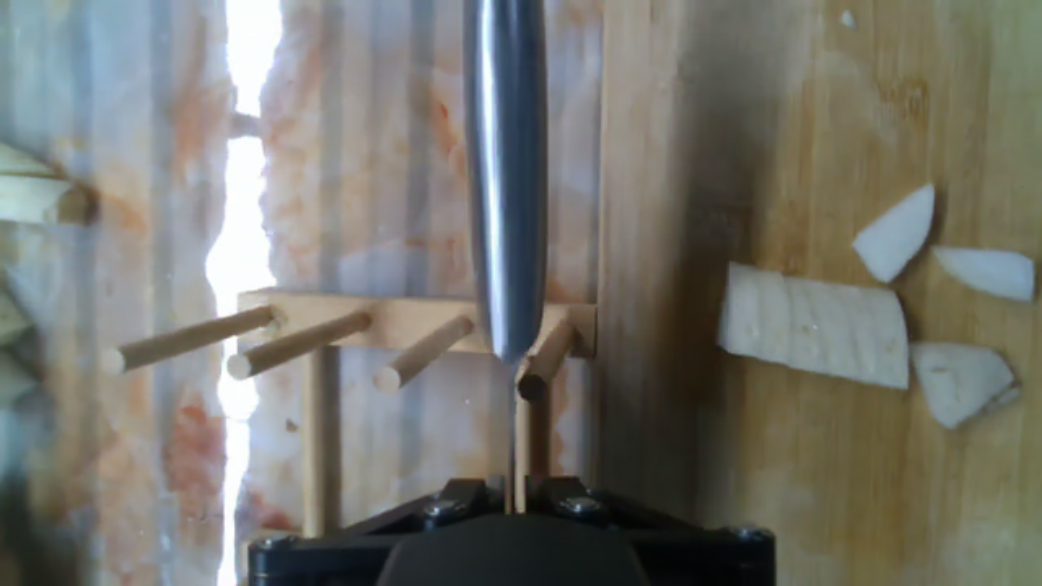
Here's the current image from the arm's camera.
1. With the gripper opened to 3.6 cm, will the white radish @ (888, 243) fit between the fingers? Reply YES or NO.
YES
